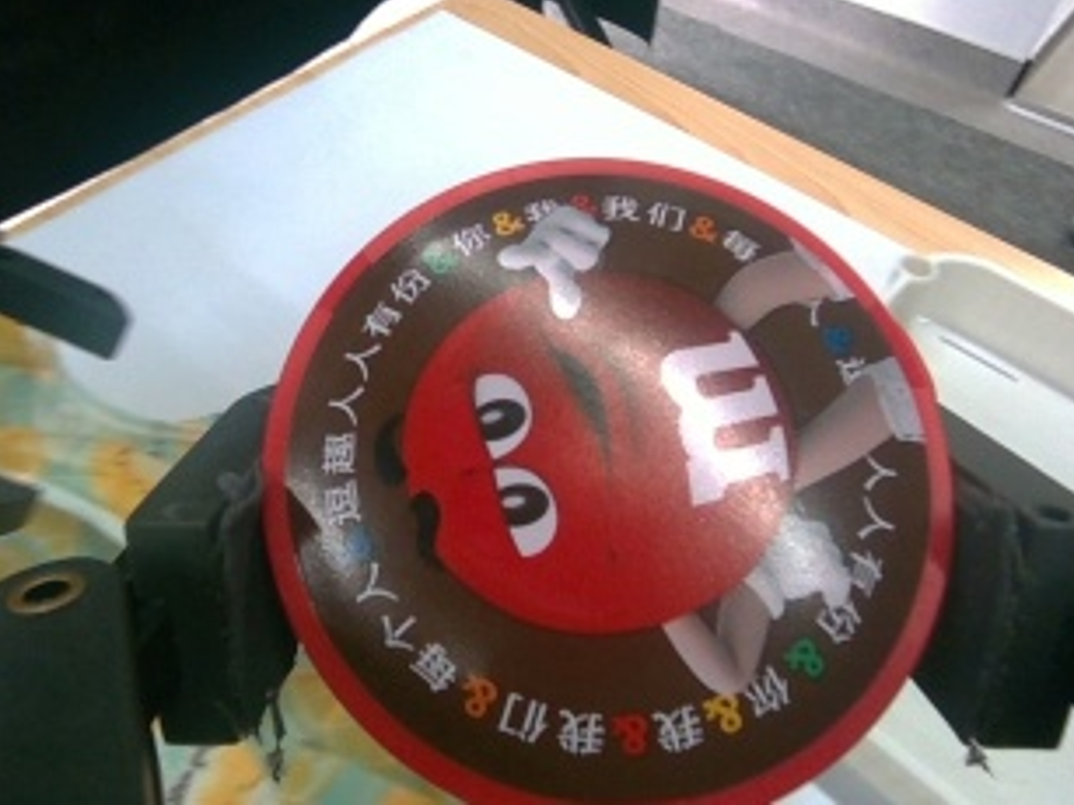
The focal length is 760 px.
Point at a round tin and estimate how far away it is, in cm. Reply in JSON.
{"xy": [610, 491], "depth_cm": 7.6}
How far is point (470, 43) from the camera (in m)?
0.512
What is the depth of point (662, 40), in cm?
162.7
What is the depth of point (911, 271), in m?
0.334
